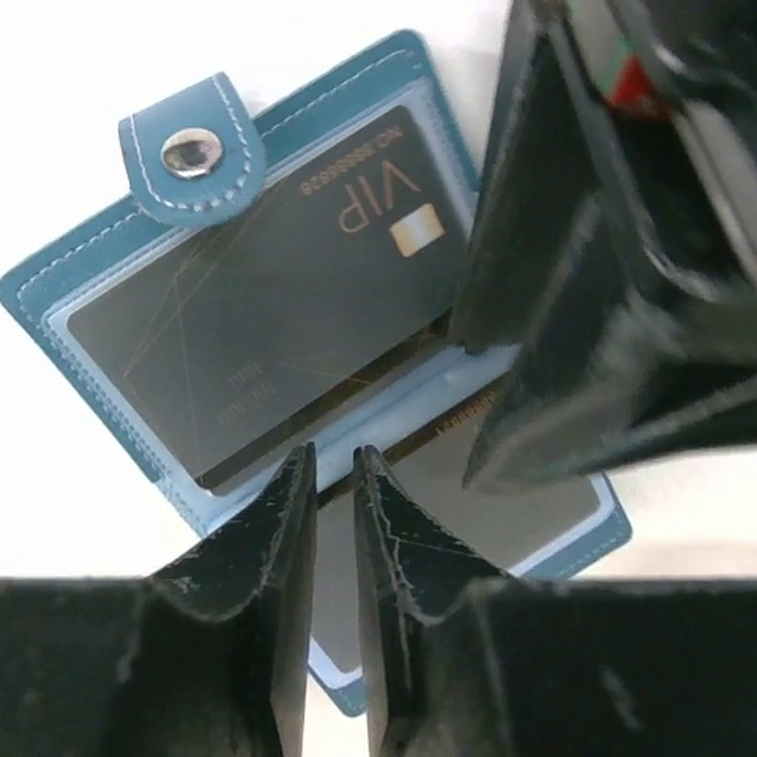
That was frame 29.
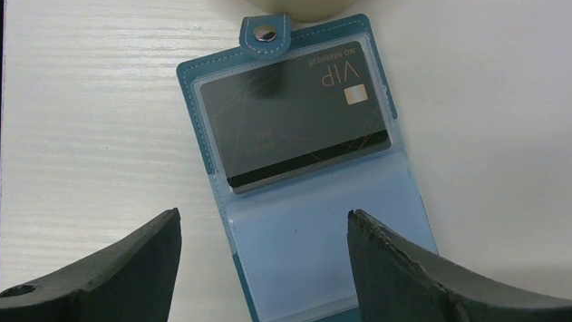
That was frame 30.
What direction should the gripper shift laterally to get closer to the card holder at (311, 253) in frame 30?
right

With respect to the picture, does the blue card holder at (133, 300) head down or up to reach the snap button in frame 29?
up

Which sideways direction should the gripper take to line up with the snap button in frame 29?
left

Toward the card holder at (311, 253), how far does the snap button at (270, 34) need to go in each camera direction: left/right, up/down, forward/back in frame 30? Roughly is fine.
right 2 centimetres, down 11 centimetres and forward 1 centimetre

